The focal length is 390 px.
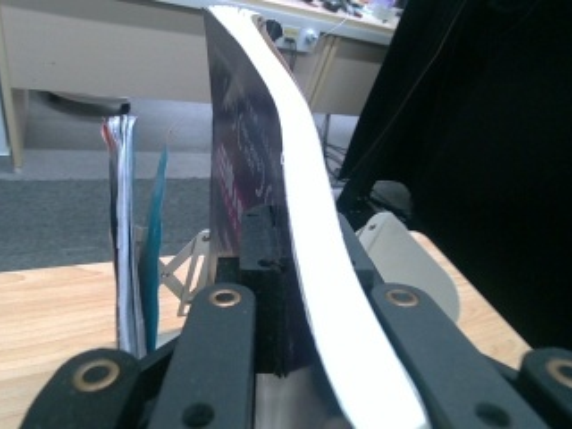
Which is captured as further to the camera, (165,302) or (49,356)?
(165,302)

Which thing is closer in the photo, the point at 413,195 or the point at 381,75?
the point at 381,75

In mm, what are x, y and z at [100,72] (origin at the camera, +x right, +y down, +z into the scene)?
(-649, -498, 1298)

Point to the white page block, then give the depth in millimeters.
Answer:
[317, 260], 72 millimeters

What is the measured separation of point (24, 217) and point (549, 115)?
172.3 cm

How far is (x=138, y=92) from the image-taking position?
140.6 centimetres

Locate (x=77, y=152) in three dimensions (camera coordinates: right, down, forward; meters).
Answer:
(-0.882, -0.261, 1.559)

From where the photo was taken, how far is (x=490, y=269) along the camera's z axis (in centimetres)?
142.9

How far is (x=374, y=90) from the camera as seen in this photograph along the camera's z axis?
1.511 metres

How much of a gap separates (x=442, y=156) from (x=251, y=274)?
1712mm

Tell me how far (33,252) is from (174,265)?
102.1 cm

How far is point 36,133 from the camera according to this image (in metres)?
1.567

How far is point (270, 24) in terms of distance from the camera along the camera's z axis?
1.428 meters

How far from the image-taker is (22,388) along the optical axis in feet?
1.122

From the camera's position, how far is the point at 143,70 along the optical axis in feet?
4.446

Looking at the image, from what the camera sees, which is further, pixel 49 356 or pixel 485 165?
pixel 485 165

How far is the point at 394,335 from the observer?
6.6cm

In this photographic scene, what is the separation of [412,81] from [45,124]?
5.041 feet
